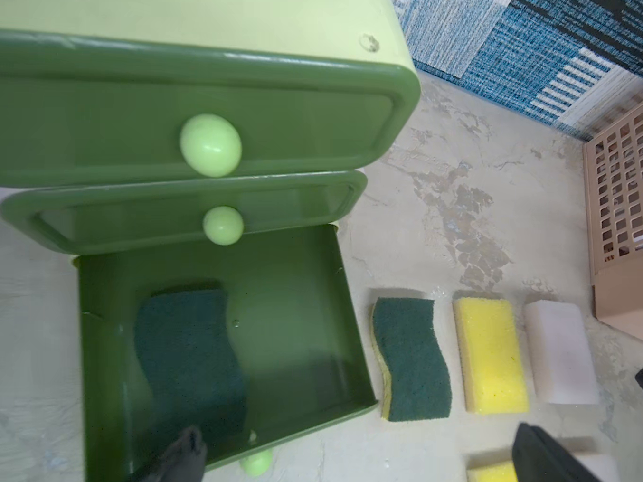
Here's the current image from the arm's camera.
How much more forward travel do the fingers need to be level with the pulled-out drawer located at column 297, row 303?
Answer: 7.8 inches
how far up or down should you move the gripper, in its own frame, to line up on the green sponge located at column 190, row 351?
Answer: down by 3.5 inches
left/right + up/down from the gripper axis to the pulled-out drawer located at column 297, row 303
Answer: left by 2.6 inches; down by 3.3 inches
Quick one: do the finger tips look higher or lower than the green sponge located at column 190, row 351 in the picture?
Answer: lower
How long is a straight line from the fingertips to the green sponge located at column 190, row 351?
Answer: 8.5 inches
